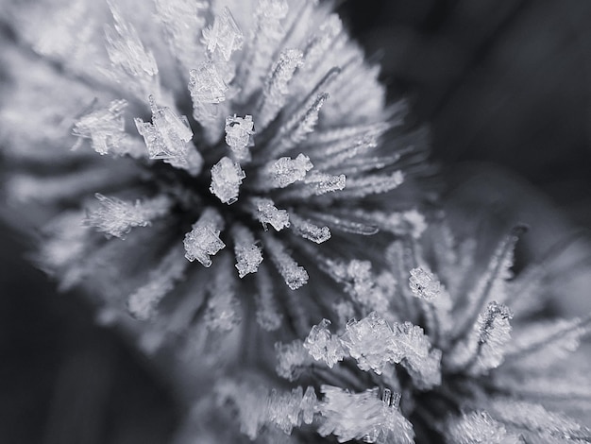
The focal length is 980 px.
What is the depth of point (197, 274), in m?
0.08
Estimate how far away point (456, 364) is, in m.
0.08
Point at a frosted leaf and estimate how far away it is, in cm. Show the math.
Location: (491, 281)
Edges: (459, 335), (523, 226)
Span in pixels = √((523 - 459)² + (335 - 226)²) = 126 px
True span ≈ 1.0 cm
Depth = focal length × true span / span in pixels = 980 × 1.0 / 126 = 7.8 cm
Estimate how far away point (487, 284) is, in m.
0.08
